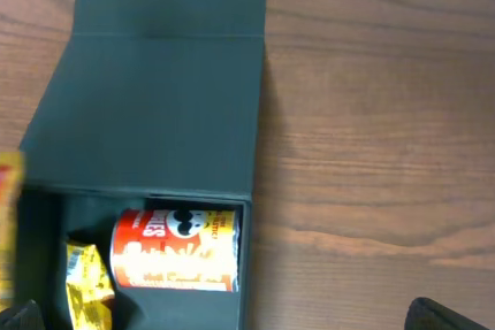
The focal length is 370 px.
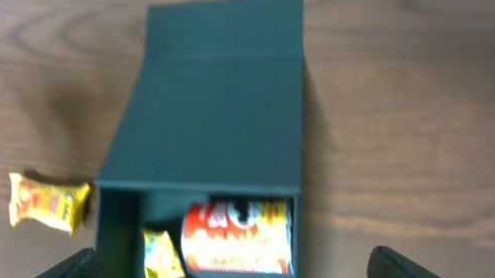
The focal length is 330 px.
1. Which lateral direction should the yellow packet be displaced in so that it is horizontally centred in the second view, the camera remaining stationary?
right
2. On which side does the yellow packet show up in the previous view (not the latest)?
left
